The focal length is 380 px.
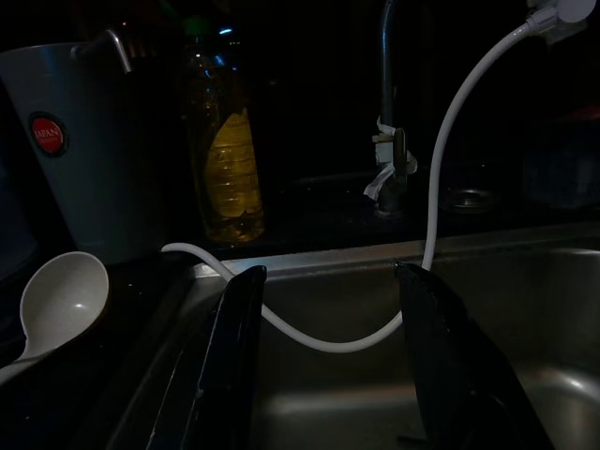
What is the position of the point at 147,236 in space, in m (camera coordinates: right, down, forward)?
(-0.181, 0.024, 0.439)

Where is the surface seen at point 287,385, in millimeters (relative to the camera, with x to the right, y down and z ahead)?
(-19, 205, 452)

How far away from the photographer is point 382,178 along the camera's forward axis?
0.43m

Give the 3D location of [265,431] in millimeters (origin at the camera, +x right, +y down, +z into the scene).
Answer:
(-43, 252, 437)

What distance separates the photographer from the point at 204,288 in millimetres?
427

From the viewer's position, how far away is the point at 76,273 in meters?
0.32

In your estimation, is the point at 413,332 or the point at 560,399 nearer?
the point at 413,332

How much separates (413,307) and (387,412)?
1.332ft

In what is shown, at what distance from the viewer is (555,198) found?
0.45 metres

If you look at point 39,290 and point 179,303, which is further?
point 179,303

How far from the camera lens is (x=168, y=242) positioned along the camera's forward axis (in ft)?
1.52

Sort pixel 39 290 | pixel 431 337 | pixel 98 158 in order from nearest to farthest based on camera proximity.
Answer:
pixel 431 337 < pixel 39 290 < pixel 98 158

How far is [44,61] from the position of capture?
0.36 m

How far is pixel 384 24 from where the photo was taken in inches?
15.60

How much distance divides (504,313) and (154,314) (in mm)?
382

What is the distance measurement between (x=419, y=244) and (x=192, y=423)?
407 millimetres

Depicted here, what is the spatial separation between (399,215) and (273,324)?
0.665 feet

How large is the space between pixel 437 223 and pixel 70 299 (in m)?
0.37

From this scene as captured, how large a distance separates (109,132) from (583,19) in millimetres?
446

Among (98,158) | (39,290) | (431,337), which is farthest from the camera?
(98,158)

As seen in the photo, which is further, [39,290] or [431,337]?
[39,290]

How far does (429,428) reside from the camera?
3.06 inches

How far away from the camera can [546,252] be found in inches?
16.19
